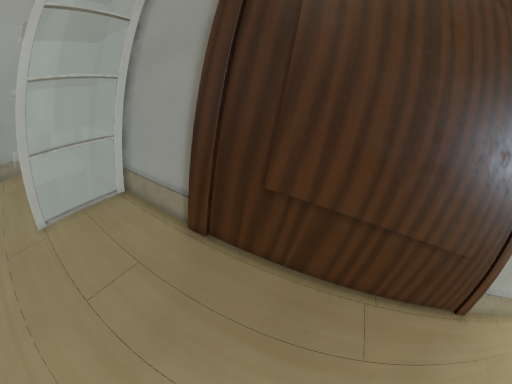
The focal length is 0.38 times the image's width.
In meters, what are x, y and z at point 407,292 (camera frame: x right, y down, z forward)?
(0.407, 0.270, 0.362)

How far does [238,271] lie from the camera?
0.443 m

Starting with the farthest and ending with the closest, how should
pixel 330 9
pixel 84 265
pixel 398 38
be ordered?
pixel 84 265
pixel 330 9
pixel 398 38

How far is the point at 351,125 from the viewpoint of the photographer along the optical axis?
312 mm

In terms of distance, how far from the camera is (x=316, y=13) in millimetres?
254

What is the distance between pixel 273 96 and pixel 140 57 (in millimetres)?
509

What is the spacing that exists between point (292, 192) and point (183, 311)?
328mm

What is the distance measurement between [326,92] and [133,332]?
1.835ft

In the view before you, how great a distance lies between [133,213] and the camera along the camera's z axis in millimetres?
550

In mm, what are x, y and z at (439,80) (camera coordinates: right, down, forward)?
(348, -211, 206)

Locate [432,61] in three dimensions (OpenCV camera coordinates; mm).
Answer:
(335, -248, 198)

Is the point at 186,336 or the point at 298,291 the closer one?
the point at 186,336

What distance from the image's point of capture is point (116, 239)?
1.401ft

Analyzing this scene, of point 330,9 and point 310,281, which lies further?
point 310,281

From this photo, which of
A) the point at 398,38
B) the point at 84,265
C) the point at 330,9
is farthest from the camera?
the point at 84,265

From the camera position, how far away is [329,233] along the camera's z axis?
40.2cm

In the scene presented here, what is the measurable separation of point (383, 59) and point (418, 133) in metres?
0.151

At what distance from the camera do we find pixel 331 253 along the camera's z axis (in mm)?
415

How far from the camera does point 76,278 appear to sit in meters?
0.273

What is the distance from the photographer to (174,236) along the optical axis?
506 millimetres

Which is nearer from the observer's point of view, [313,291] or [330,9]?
[330,9]

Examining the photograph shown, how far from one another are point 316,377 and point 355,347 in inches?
4.44

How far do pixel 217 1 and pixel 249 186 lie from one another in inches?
19.76
